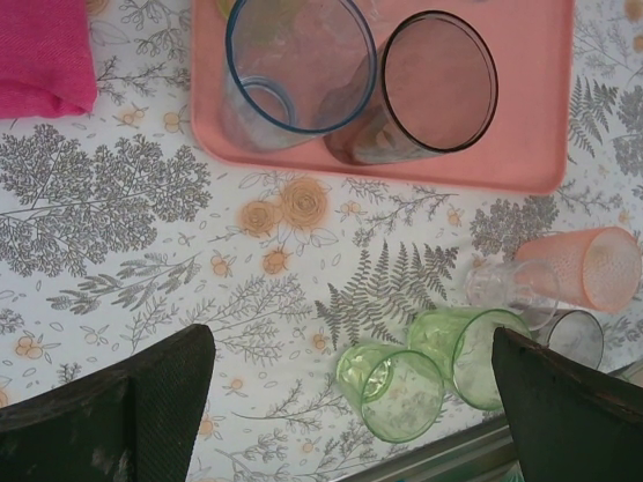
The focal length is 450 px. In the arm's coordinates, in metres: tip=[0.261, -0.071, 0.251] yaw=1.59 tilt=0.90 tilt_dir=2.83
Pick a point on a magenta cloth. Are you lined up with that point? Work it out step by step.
Magenta cloth: at (36, 54)
Going straight down, the gripper lands at: (243, 292)
Error right in the image ≈ -0.133 m
Error up in the image ≈ 0.155 m
Image right, in the arm's axes = (cos(yaw), sin(yaw)) = (cos(1.59), sin(1.59)) = (-0.019, 1.000)
Image up, in the arm's axes = (-sin(yaw), cos(yaw)) = (-1.000, -0.019)
Move = error right × image right + error up × image up = -0.133 × (-0.019, 1.000) + 0.155 × (-1.000, -0.019) = (-0.152, -0.136) m
New position = tip + move = (0.261, -0.071) + (-0.152, -0.136) = (0.109, -0.207) m
Length of the move = √((-0.152)² + (-0.136)²) = 0.204 m
Lined up (within 0.02 m)? 0.204 ≥ 0.02, so no
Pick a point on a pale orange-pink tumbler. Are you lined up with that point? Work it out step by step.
Pale orange-pink tumbler: at (597, 262)
Going straight down, the gripper lands at: (243, 292)
Error right in the image ≈ 0.291 m
Error up in the image ≈ 0.023 m
Image right, in the arm's axes = (cos(yaw), sin(yaw)) = (cos(1.59), sin(1.59)) = (-0.019, 1.000)
Image up, in the arm's axes = (-sin(yaw), cos(yaw)) = (-1.000, -0.019)
Move = error right × image right + error up × image up = 0.291 × (-0.019, 1.000) + 0.023 × (-1.000, -0.019) = (-0.029, 0.291) m
New position = tip + move = (0.261, -0.071) + (-0.029, 0.291) = (0.232, 0.220) m
Length of the move = √((-0.029)² + 0.291²) = 0.292 m
Lined up (within 0.02 m)? 0.292 ≥ 0.02, so no
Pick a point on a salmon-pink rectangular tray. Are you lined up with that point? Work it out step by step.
Salmon-pink rectangular tray: at (519, 156)
Going straight down, the gripper lands at: (243, 292)
Error right in the image ≈ 0.285 m
Error up in the image ≈ 0.135 m
Image right, in the arm's axes = (cos(yaw), sin(yaw)) = (cos(1.59), sin(1.59)) = (-0.019, 1.000)
Image up, in the arm's axes = (-sin(yaw), cos(yaw)) = (-1.000, -0.019)
Move = error right × image right + error up × image up = 0.285 × (-0.019, 1.000) + 0.135 × (-1.000, -0.019) = (-0.140, 0.282) m
New position = tip + move = (0.261, -0.071) + (-0.140, 0.282) = (0.121, 0.211) m
Length of the move = √((-0.140)² + 0.282²) = 0.315 m
Lined up (within 0.02 m)? 0.315 ≥ 0.02, so no
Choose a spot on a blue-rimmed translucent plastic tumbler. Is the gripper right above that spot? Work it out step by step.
Blue-rimmed translucent plastic tumbler: at (294, 51)
Going straight down, the gripper lands at: (243, 292)
Error right in the image ≈ 0.027 m
Error up in the image ≈ 0.175 m
Image right, in the arm's axes = (cos(yaw), sin(yaw)) = (cos(1.59), sin(1.59)) = (-0.019, 1.000)
Image up, in the arm's axes = (-sin(yaw), cos(yaw)) = (-1.000, -0.019)
Move = error right × image right + error up × image up = 0.027 × (-0.019, 1.000) + 0.175 × (-1.000, -0.019) = (-0.176, 0.024) m
New position = tip + move = (0.261, -0.071) + (-0.176, 0.024) = (0.085, -0.047) m
Length of the move = √((-0.176)² + 0.024²) = 0.178 m
Lined up (within 0.02 m)? 0.178 ≥ 0.02, so no
